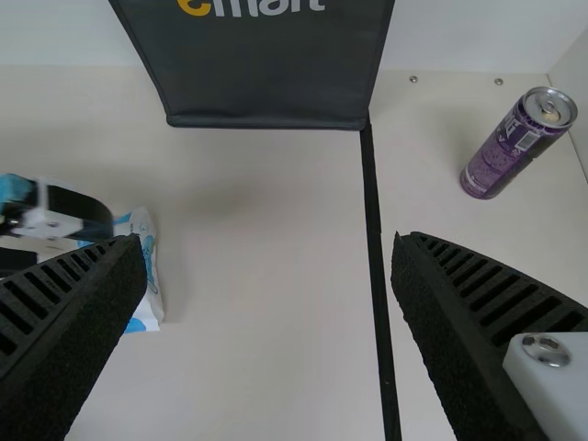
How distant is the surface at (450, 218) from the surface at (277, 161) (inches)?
9.9 in
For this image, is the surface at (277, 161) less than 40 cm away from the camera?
no
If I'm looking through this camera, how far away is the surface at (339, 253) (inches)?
18.1 in
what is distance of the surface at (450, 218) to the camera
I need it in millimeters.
482 mm
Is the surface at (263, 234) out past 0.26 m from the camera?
yes
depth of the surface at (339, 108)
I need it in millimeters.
514 mm
